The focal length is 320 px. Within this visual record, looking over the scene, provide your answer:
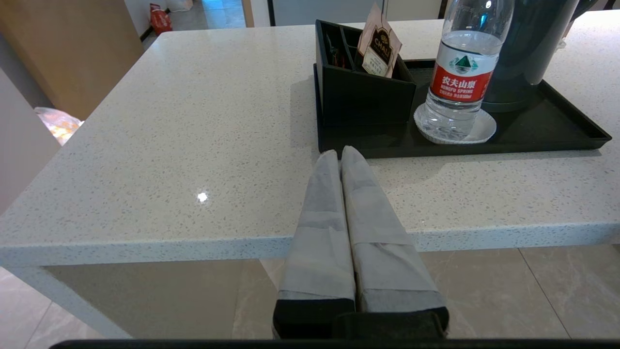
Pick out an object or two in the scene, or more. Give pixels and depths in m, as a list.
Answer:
- flat black kettle tray (576, 133): 0.411 m
- tall black kettle (528, 48): 0.387 m

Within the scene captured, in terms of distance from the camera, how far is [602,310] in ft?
3.450

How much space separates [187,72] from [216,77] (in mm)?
62

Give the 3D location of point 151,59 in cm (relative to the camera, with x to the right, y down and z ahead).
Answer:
(-31.7, -23.4, 62.0)

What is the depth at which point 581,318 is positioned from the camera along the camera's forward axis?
1.038 metres

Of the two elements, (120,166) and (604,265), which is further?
(604,265)

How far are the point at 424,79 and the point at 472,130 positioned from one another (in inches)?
6.11

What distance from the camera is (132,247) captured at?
317 mm

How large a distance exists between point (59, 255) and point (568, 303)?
1419 mm

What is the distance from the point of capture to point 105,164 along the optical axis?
39.9cm

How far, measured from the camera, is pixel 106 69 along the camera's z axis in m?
2.117

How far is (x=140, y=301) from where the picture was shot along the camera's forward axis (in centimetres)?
53.0

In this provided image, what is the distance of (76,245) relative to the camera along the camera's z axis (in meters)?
0.315

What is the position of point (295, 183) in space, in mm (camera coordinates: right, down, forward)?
(-18, 7, 360)

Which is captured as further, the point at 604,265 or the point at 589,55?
the point at 604,265

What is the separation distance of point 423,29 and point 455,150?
0.416 meters

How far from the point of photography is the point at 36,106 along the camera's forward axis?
1.608 m

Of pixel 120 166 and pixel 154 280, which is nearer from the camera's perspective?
pixel 120 166
